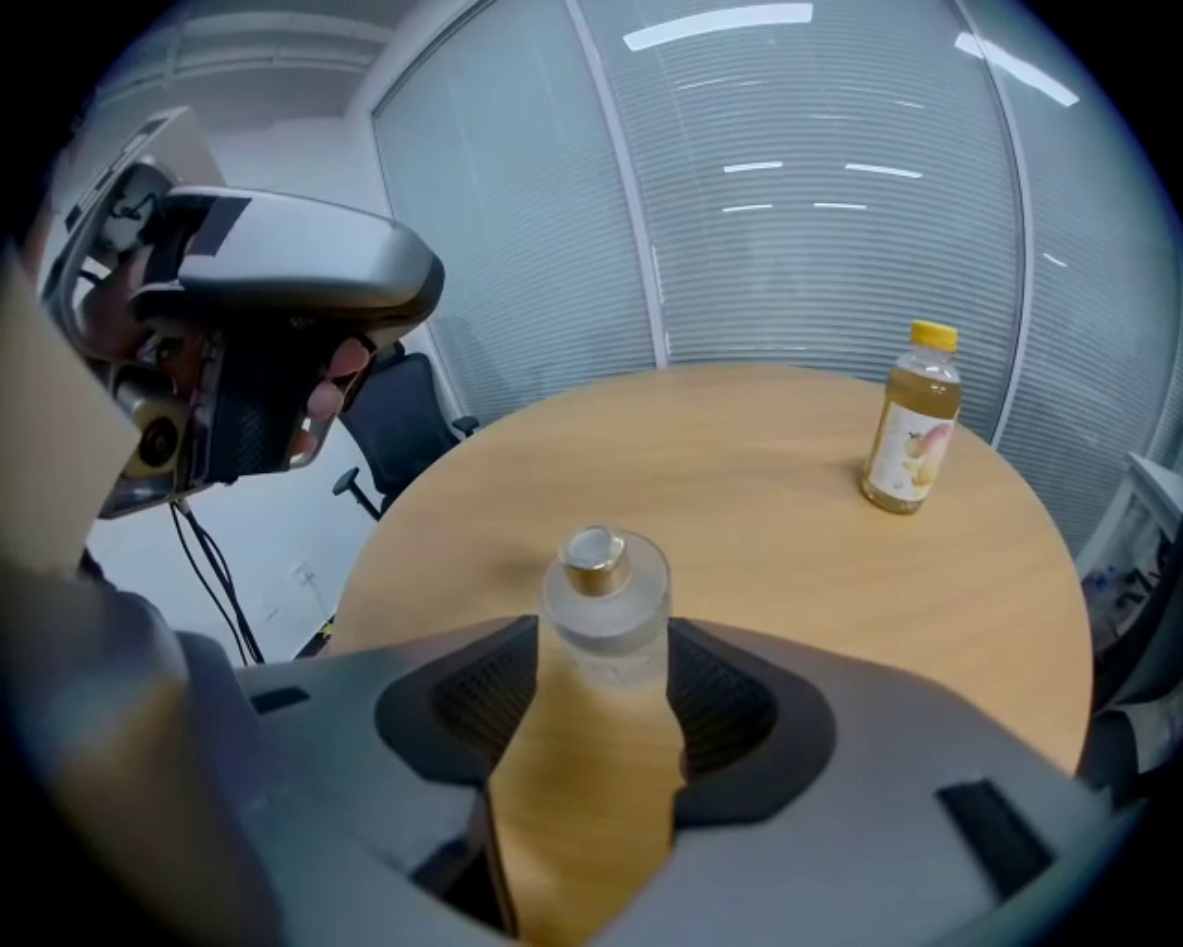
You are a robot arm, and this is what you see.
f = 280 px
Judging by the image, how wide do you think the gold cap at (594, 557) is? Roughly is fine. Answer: approx. 0.03 m
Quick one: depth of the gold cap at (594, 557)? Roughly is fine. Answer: approx. 0.11 m
